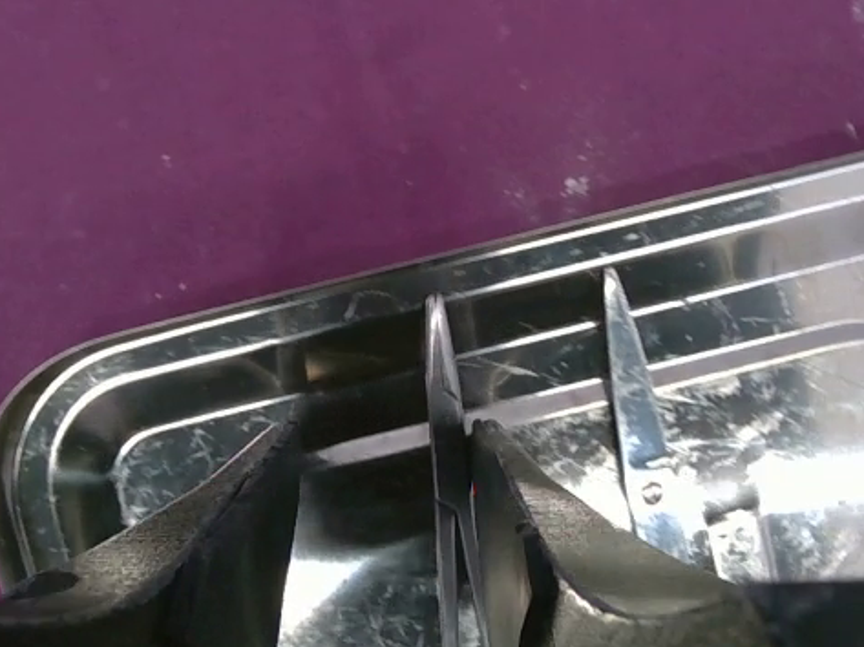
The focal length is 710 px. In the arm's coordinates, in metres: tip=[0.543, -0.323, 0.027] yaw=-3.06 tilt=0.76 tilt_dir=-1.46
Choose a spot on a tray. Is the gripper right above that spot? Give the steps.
Tray: pixel (198, 346)
Going straight down, the gripper lands at: (388, 426)
Offset right in the picture ~ -0.040 m
Offset up in the picture ~ 0.017 m
Picture right, in the arm's axes = (cos(yaw), sin(yaw)) = (cos(-3.06), sin(-3.06)) = (-0.997, -0.082)
Picture up, in the arm's axes = (-sin(yaw), cos(yaw)) = (0.082, -0.997)
Move = offset right * picture right + offset up * picture up = -0.040 * (-0.997, -0.082) + 0.017 * (0.082, -0.997) = (0.041, -0.014) m
Goal = tip + move = (0.543, -0.323) + (0.041, -0.014) = (0.584, -0.337) m
Distance to move = sqrt(0.041**2 + (-0.014)**2) = 0.043 m
Lined up (within 0.02 m)? 0.043 >= 0.02, so no
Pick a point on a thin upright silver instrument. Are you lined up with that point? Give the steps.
Thin upright silver instrument: pixel (441, 401)
Going straight down, the gripper lands at: (388, 426)
Offset right in the picture ~ 0.012 m
Offset up in the picture ~ 0.007 m
Picture right, in the arm's axes = (cos(yaw), sin(yaw)) = (cos(-3.06), sin(-3.06)) = (-0.997, -0.082)
Picture up, in the arm's axes = (-sin(yaw), cos(yaw)) = (0.082, -0.997)
Move = offset right * picture right + offset up * picture up = 0.012 * (-0.997, -0.082) + 0.007 * (0.082, -0.997) = (-0.011, -0.008) m
Goal = tip + move = (0.543, -0.323) + (-0.011, -0.008) = (0.532, -0.331) m
Distance to move = sqrt((-0.011)**2 + (-0.008)**2) = 0.014 m
Lined up (within 0.02 m)? 0.014 < 0.02, so yes
